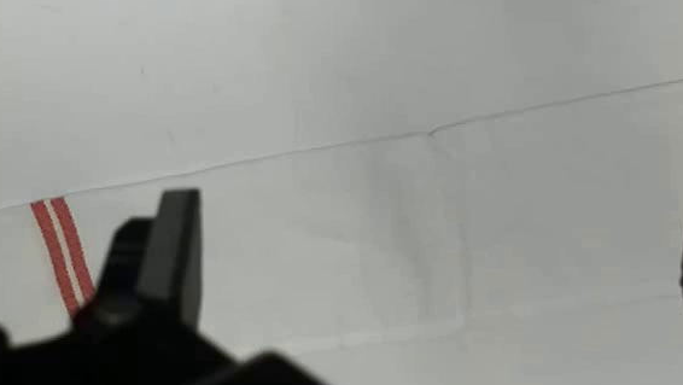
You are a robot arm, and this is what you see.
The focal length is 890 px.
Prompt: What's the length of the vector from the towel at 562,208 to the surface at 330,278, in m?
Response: 0.158 meters

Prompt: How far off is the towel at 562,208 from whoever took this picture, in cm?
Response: 58.1 centimeters

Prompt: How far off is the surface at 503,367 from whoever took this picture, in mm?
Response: 624 millimeters

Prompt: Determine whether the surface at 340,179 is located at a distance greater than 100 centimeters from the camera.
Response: No

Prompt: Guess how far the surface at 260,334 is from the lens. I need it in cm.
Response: 61.8 centimeters

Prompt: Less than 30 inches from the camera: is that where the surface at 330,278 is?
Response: Yes

